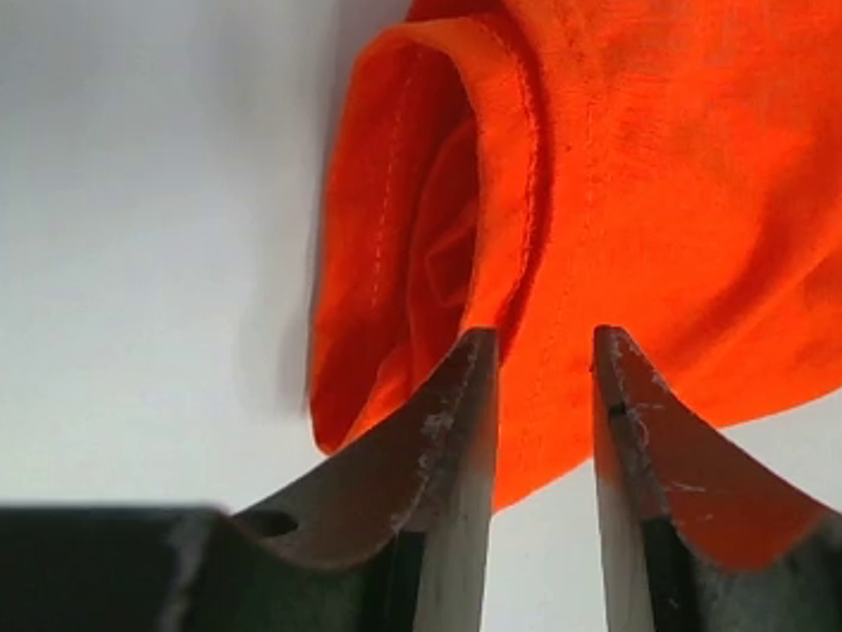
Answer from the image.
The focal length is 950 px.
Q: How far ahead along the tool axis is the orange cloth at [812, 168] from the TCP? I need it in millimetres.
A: 94 mm
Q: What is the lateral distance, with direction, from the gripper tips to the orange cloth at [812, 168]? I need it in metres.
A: 0.076 m right
